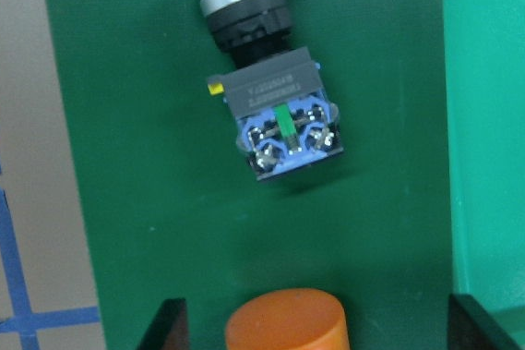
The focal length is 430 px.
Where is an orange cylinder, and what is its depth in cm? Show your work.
Position in the image: (286, 321)
Opposite edges: (225, 330), (347, 330)
Size in pixels = 347 - 225 = 122 px
Actual size ~ 4.5 cm
Depth = focal length * actual size / size in pixels = 430 * 4.5 / 122 = 15.9 cm
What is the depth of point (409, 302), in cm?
18.1
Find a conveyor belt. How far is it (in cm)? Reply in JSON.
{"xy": [144, 206], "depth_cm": 16.9}
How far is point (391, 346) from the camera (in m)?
0.18
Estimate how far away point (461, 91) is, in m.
0.24
